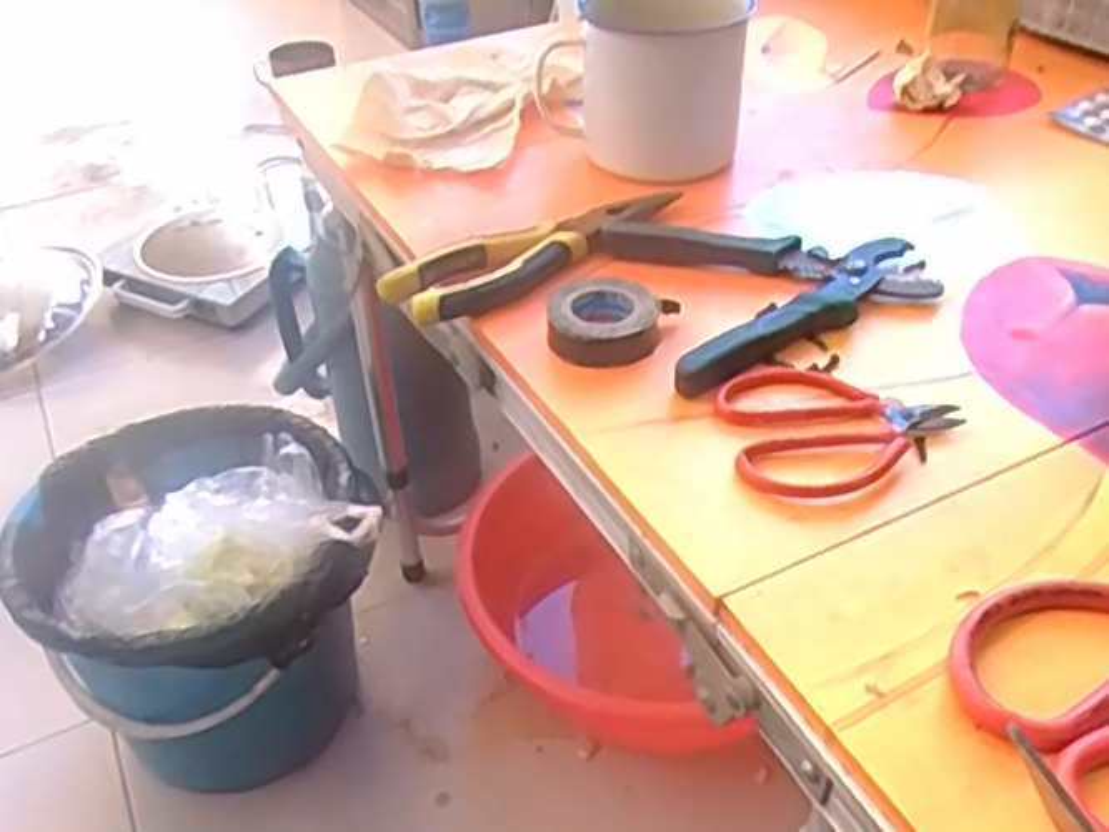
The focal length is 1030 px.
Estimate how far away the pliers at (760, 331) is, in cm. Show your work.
Edge pixels: (675, 391), (938, 281)
True size across the line of sight ~ 14.7 cm
Size in pixels = sqrt((938 - 675)**2 + (391 - 281)**2) = 285 px
Depth = focal length * true size / size in pixels = 1030 * 14.7 / 285 = 53.1 cm
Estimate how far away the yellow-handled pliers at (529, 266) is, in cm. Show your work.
Edge pixels: (378, 296), (680, 195)
True size across the line of sight ~ 17.3 cm
Size in pixels = sqrt((680 - 378)**2 + (296 - 195)**2) = 318 px
Depth = focal length * true size / size in pixels = 1030 * 17.3 / 318 = 56.0 cm
